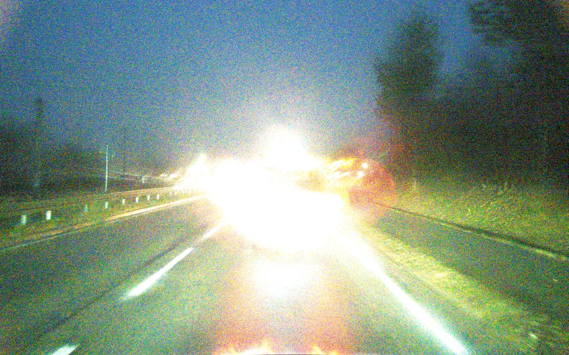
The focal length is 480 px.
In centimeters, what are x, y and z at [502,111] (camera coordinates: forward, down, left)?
(2045, -259, -910)

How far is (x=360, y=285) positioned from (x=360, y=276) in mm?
700

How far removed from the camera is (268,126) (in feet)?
26.5

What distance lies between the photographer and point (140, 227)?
47.5 ft

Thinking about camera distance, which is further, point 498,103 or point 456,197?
point 498,103

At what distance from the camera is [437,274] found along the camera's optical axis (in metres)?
7.10

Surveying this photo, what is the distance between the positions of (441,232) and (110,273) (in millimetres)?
8527

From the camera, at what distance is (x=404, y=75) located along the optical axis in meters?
28.2

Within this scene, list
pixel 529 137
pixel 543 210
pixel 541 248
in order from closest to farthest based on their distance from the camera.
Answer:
pixel 541 248 → pixel 543 210 → pixel 529 137

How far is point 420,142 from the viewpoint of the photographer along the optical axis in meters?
28.5

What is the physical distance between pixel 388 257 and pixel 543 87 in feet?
33.3

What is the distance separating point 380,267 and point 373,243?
8.10 feet

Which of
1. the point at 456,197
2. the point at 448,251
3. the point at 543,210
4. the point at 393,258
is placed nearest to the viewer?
the point at 393,258

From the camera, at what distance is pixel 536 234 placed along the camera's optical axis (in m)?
12.7

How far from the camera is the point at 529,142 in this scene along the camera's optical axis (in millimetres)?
16812

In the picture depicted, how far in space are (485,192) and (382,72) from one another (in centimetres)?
1157

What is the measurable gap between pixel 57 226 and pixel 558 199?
1428 centimetres

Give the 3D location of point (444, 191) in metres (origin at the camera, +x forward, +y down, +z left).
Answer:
(23.32, 0.78, -7.57)

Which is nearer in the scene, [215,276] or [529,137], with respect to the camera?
[215,276]

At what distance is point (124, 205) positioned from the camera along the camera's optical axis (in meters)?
19.2

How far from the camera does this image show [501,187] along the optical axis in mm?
18328

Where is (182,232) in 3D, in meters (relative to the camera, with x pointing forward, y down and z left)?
(13.18, 1.52, 2.93)

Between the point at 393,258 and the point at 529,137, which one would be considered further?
the point at 529,137
